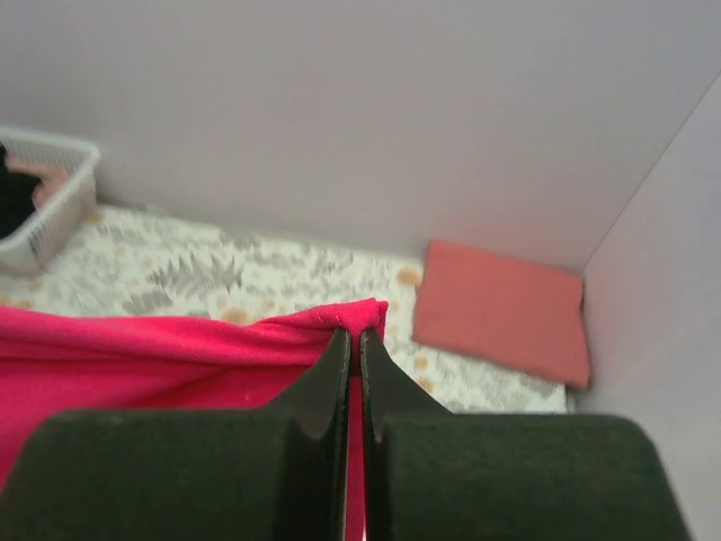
Measured from the camera, the closer of the crimson shirt at x=169, y=349 and the folded salmon shirt at x=501, y=310 is the crimson shirt.
In this image, the depth of point x=400, y=171 is roughly 687mm.
Along the camera's viewing axis, point x=5, y=186 is 726mm out.
As for point x=76, y=144 and point x=687, y=386, the farther away is point x=76, y=144.
distance from the crimson shirt at x=169, y=349 to point x=602, y=115 is roughly 595mm
The actual distance between point x=400, y=171 and the folded salmon shirt at x=501, y=310 is close to 269mm.
Between point x=592, y=141 and point x=604, y=222, the object deeper in the scene is point x=604, y=222.
From the lens, point x=602, y=115 is about 565mm away.
